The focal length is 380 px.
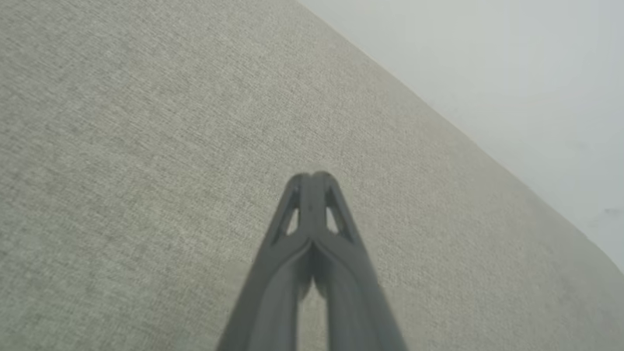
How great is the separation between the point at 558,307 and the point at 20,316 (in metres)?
0.41

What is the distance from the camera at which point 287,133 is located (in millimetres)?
258

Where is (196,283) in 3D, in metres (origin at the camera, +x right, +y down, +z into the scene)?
(-0.051, 0.047, 0.171)

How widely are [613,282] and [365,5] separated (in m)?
0.54

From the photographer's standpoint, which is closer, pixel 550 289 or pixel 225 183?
pixel 225 183

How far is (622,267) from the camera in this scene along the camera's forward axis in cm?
88.2

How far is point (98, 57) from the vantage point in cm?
20.0

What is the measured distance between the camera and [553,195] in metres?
0.77

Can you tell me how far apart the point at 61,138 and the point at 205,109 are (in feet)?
0.26

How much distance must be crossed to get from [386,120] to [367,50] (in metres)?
0.30

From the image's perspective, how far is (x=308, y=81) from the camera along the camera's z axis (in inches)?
12.26

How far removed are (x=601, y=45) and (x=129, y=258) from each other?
2.321 ft

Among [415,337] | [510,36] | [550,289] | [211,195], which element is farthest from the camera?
[510,36]

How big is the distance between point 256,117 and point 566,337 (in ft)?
1.10

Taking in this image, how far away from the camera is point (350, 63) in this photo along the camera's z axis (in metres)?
0.39

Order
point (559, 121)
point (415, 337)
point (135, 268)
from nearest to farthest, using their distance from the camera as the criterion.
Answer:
point (135, 268) → point (415, 337) → point (559, 121)

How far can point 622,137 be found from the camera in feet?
2.17

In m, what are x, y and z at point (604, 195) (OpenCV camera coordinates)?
(0.599, 0.041, 0.749)

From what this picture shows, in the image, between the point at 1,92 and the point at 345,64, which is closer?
the point at 1,92

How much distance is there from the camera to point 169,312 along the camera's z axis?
0.523 ft

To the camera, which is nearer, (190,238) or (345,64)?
(190,238)

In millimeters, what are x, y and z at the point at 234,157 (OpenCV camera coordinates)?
(-45, -11, 219)

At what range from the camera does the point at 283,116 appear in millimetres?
265
